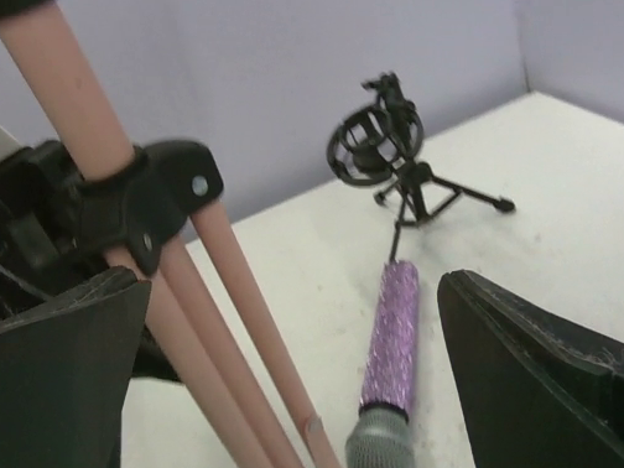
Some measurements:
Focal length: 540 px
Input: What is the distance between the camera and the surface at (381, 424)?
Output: I'd estimate 40.1 cm.
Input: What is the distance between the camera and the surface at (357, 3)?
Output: I'd estimate 74.4 cm.
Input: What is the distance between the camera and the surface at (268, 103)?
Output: I'd estimate 77.6 cm.
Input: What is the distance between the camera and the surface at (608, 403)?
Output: I'd estimate 7.2 cm.
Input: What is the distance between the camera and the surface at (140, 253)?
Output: I'd estimate 17.2 cm.
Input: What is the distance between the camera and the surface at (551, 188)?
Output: I'd estimate 64.3 cm.
